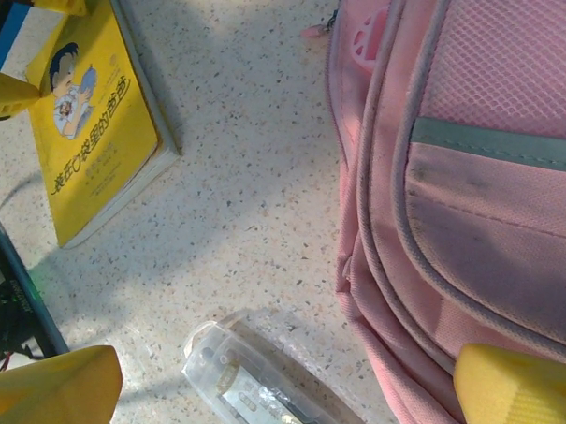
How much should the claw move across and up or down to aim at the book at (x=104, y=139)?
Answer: 5.7 inches left, 0.2 inches up
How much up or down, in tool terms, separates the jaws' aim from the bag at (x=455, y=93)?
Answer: 2.3 inches up
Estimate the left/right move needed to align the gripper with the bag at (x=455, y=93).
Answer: 2.3 inches right
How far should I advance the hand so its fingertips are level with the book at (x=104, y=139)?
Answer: 8.9 inches
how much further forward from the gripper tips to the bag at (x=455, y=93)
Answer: 2.5 inches
